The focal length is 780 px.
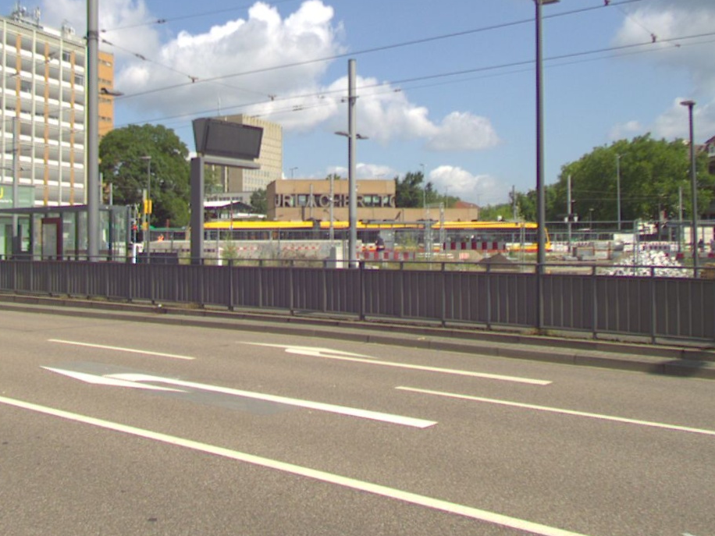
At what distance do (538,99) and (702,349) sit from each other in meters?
3.69

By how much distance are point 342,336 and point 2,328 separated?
5.71m

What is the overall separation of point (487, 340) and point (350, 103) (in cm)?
1557

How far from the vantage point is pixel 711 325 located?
9.76 metres

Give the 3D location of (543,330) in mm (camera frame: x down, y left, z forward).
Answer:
(797, -2460, 10939)

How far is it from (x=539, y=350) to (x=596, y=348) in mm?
679

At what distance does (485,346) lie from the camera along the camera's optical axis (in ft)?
34.7

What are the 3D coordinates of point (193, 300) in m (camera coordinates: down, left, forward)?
(0.61, 3.10, 14.48)

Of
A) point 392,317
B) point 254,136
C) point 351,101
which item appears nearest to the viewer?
point 392,317

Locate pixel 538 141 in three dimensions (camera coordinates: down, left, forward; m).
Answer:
(-1.68, -2.41, 10.84)

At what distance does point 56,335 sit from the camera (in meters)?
11.6

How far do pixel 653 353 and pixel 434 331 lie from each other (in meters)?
2.93

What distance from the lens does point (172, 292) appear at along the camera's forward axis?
1483 centimetres

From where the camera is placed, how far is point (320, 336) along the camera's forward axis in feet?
39.5

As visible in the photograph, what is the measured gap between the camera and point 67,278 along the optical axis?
1671cm

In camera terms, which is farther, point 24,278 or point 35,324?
point 24,278

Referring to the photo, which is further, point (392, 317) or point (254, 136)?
point (254, 136)

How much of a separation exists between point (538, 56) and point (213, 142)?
21.5ft

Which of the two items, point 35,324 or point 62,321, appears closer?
point 35,324

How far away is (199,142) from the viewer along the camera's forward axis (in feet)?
47.9

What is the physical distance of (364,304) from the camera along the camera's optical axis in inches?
487

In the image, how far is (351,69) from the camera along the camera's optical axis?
25.0m

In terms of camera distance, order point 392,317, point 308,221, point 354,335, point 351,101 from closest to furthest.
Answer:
1. point 354,335
2. point 392,317
3. point 351,101
4. point 308,221
